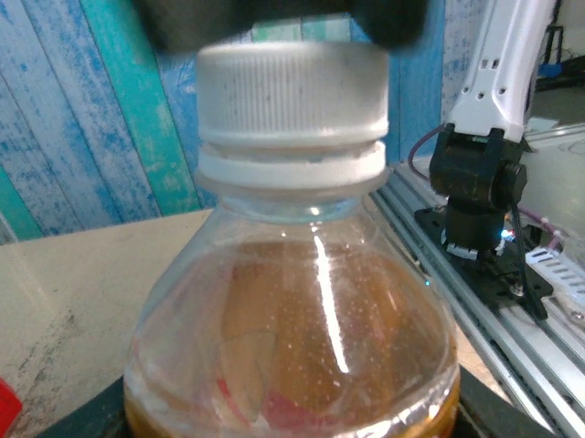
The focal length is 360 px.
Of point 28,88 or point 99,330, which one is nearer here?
point 99,330

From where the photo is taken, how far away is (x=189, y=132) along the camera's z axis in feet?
2.093

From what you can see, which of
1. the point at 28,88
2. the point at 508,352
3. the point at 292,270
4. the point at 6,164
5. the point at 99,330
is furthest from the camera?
the point at 6,164

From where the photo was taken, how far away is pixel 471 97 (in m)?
0.345

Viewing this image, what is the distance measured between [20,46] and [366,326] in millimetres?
717

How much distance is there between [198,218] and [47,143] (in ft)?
0.988

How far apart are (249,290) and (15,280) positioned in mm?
626

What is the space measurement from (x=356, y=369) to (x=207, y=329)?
26mm

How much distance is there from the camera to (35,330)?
42.4 cm

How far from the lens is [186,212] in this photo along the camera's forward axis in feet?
2.342

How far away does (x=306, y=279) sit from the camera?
0.202 feet

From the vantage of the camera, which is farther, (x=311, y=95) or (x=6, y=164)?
(x=6, y=164)

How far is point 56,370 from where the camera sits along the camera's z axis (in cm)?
36.5

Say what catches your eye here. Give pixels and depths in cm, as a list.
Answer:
- tea bottle (292, 328): 5.9 cm
- white cap (291, 91): 3.9 cm

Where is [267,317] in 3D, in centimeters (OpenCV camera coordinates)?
(-0.4, 1.6, 6.0)

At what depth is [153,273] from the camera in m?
0.496

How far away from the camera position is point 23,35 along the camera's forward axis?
54.3 cm

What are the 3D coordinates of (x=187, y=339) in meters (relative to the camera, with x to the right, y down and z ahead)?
(-0.018, 0.021, 0.061)
